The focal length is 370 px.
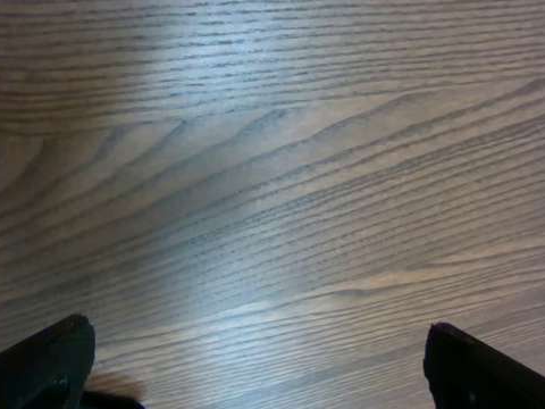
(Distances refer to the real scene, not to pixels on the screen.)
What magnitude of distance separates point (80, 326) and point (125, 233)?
0.11 meters

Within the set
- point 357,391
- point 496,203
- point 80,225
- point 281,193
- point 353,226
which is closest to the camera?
point 80,225

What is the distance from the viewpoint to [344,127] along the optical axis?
0.21m

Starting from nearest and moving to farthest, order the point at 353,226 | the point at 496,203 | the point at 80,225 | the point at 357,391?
the point at 80,225 → the point at 353,226 → the point at 496,203 → the point at 357,391

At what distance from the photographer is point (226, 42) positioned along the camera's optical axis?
0.593 ft

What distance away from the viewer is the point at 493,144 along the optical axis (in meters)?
0.25

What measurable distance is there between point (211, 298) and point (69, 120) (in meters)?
0.13

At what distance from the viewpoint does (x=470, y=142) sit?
244 millimetres

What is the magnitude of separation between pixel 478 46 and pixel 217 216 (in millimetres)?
186

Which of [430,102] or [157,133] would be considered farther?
[430,102]

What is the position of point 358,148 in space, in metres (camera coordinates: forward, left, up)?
(0.222, -0.051, 0.033)

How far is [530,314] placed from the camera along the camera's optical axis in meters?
0.33

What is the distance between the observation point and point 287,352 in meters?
0.26

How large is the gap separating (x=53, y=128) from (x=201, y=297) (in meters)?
0.12

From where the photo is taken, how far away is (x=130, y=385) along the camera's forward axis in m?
0.23

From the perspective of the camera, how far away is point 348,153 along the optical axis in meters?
0.22

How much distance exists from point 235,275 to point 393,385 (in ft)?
0.58

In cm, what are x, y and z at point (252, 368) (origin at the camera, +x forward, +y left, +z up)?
(25.3, 1.4, -11.3)

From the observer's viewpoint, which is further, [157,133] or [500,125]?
[500,125]

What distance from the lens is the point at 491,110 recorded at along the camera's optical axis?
9.49 inches

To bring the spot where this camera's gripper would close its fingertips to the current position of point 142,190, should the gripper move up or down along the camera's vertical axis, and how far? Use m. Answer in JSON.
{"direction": "up", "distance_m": 0.042}

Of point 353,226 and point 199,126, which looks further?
point 353,226

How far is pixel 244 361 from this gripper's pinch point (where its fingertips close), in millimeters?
171

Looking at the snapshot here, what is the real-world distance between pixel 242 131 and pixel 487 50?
0.16 meters

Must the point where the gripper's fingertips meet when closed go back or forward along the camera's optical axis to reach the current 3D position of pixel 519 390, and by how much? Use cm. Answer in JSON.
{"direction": "back", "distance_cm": 3.1}

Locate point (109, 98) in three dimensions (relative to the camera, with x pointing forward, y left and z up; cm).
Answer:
(17.3, 7.8, 5.1)

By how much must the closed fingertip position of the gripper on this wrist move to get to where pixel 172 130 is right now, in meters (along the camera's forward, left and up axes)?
(0.092, 0.048, 0.072)
